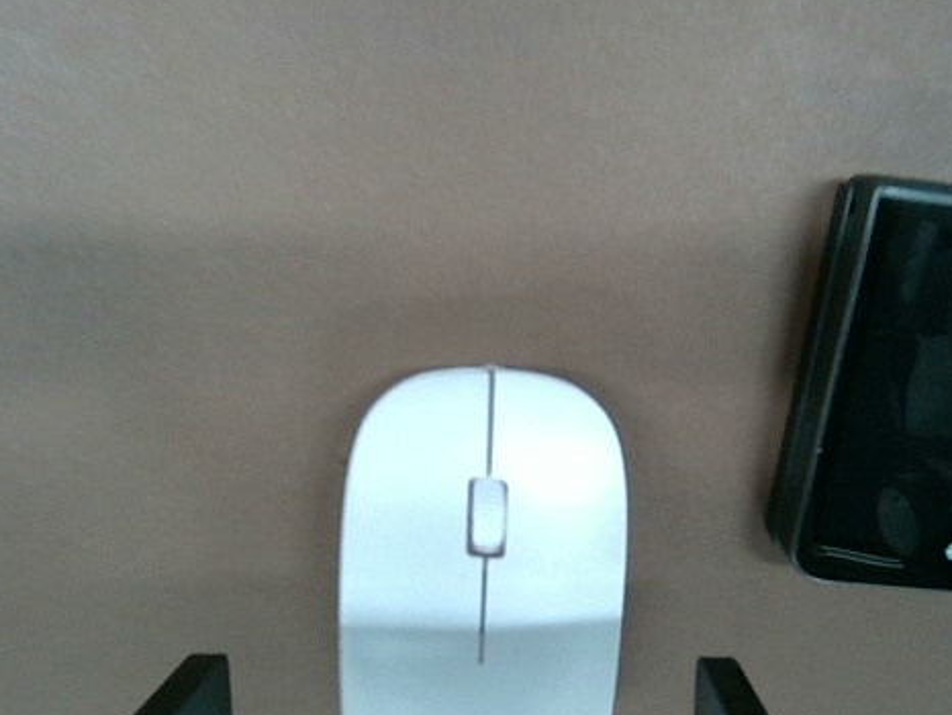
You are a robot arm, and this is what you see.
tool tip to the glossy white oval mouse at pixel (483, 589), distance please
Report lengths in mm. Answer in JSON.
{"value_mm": 31}
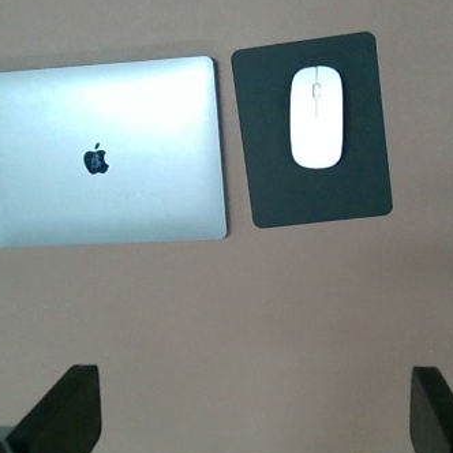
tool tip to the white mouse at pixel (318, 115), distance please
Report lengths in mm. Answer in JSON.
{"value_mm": 448}
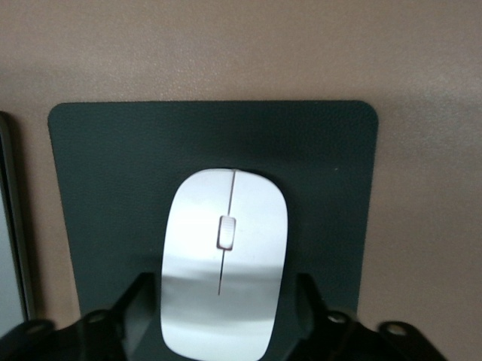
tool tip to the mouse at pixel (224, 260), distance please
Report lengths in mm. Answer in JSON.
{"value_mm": 37}
